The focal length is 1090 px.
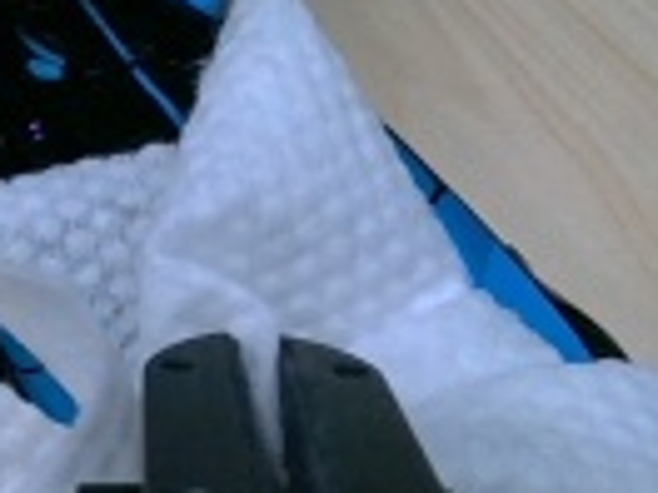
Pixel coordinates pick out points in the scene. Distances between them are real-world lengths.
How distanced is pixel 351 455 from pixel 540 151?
0.388ft

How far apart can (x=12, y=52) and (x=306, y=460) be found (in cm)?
9.5

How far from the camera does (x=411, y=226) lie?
113mm

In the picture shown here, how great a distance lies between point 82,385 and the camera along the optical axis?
111 millimetres

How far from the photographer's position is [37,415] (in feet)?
0.37

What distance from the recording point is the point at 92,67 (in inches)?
6.12

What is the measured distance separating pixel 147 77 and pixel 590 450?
3.50 inches

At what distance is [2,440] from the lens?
110 mm

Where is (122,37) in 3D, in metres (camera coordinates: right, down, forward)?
(-0.031, -0.030, 0.158)

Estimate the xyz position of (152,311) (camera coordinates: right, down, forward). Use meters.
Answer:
(-0.018, 0.006, 0.108)

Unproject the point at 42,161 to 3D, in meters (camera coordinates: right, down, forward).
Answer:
(-0.040, -0.012, 0.149)

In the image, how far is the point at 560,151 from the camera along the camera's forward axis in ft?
0.62

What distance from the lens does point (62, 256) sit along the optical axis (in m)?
0.12

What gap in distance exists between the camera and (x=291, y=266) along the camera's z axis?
0.11m

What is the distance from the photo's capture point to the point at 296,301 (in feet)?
0.36
